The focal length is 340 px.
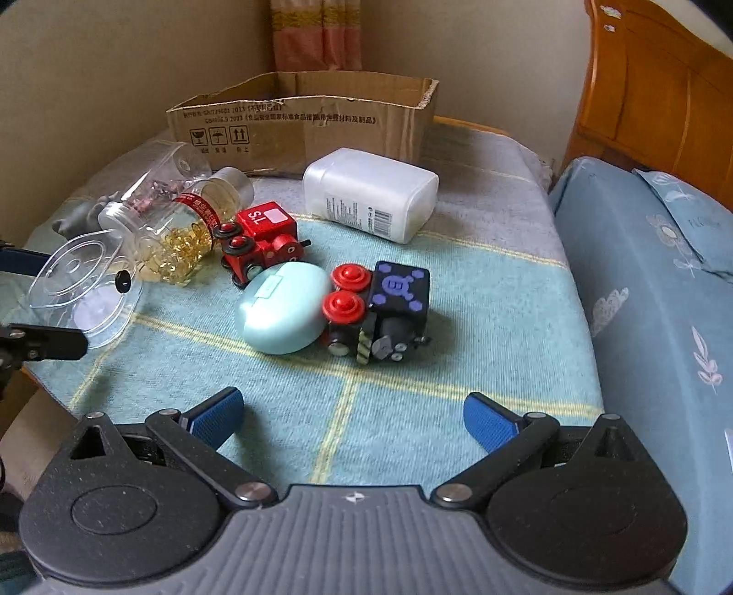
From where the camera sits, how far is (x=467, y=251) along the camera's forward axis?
236mm

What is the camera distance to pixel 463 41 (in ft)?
2.606

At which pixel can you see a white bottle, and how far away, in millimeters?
[371, 195], 217 millimeters

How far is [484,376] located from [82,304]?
274 millimetres

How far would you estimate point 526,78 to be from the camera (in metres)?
0.813

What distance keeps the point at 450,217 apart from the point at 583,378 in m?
0.165

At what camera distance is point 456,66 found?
0.866 metres

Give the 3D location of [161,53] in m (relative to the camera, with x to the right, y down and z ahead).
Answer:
(-0.365, -0.491, 0.422)

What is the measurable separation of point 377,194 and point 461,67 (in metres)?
1.032

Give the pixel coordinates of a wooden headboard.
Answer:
(650,87)

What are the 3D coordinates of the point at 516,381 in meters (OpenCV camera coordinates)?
(0.086, 0.035, 0.164)

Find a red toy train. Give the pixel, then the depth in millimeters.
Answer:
(260,238), 199 millimeters

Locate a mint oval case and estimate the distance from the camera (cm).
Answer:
(281, 311), 16.2 cm

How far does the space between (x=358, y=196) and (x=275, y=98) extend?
14.69 inches

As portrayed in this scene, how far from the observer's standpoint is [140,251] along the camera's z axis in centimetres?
19.4

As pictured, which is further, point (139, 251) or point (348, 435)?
point (139, 251)

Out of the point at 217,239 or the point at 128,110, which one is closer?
the point at 217,239

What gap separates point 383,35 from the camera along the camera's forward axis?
33.49 inches

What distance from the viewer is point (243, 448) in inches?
5.41

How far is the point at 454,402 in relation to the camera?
6.13 inches

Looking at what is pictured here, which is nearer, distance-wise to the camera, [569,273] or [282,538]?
[282,538]
